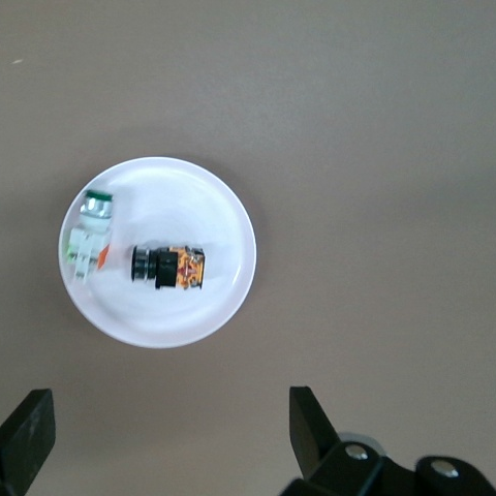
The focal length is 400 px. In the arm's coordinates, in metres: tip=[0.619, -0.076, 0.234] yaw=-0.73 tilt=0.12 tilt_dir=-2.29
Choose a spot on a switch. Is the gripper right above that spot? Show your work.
Switch: pixel (169, 268)
Spot straight below the gripper: (183, 261)
Offset right in the picture ≈ -0.012 m
Offset up in the picture ≈ -0.006 m
Picture right, in the arm's axes = (cos(yaw), sin(yaw)) = (cos(-0.73), sin(-0.73)) = (0.745, -0.667)
Picture up, in the arm's axes = (-sin(yaw), cos(yaw)) = (0.667, 0.745)
Move = offset right × picture right + offset up × picture up = -0.012 × (0.745, -0.667) + (-0.006) × (0.667, 0.745) = (-0.013, 0.004) m
Target = tip + move = (0.619, -0.076) + (-0.013, 0.004) = (0.606, -0.072) m
Length of the move = √((-0.013)² + 0.004²) = 0.014 m
Lined up (within 0.02 m)? 0.014 < 0.02, so yes
